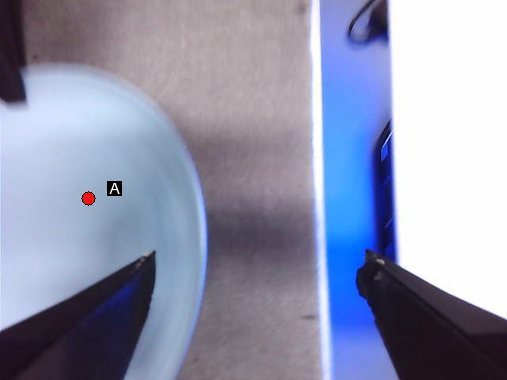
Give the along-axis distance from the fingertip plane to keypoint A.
Along where the gripper points, the separation between its tips and keypoint A is 9.0 cm.
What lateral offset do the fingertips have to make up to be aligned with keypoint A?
Relative to the jaws, the side-to-side position of keypoint A is 10.4 cm left.
